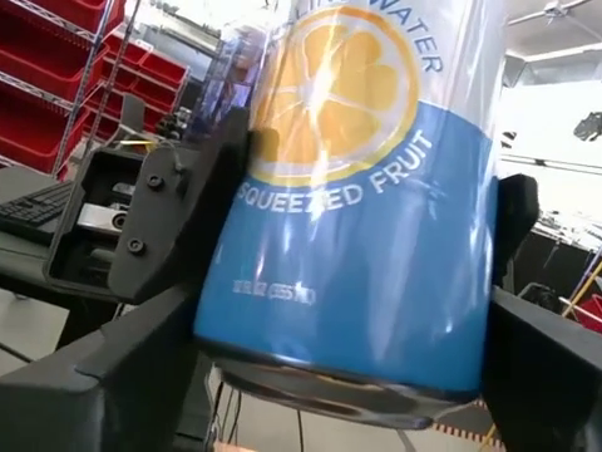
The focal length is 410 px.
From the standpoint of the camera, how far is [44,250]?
0.736 meters

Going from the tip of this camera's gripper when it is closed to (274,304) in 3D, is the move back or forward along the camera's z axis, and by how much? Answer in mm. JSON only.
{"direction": "back", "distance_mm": 31}

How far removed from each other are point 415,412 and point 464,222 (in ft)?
0.132

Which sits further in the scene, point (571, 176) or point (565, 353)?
point (571, 176)

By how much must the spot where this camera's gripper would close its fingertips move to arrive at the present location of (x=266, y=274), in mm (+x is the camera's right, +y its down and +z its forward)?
(-13, -9, -29)

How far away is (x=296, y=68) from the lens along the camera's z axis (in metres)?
0.093

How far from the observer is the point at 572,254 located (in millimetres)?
3968

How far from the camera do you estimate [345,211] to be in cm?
8.1

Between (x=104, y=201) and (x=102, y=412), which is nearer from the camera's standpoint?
(x=102, y=412)

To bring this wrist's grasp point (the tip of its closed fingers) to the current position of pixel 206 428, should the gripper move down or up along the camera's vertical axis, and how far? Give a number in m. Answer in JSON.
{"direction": "down", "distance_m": 0.182}

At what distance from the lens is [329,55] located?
91 mm

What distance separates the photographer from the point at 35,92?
77.88 inches

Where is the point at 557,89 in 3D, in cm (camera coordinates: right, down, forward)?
(257.6, -137.1, 416.6)

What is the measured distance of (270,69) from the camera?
0.099 m

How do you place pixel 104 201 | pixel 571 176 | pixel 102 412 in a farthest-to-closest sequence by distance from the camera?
1. pixel 571 176
2. pixel 104 201
3. pixel 102 412

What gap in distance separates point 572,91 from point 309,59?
16.122 ft

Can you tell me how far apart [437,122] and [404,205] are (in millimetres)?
20

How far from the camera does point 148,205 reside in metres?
0.146

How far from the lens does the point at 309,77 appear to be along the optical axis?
3.57 inches

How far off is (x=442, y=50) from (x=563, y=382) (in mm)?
70

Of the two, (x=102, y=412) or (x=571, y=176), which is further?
(x=571, y=176)

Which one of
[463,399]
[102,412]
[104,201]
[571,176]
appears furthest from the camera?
[571,176]

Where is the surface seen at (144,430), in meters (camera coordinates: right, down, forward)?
(-0.029, 0.038, 0.074)

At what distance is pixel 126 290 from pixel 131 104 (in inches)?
146.45

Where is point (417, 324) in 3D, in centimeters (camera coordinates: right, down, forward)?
(2.2, 1.9, 7.7)

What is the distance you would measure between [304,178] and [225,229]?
0.023 meters

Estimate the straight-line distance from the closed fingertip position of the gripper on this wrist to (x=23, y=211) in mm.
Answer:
878
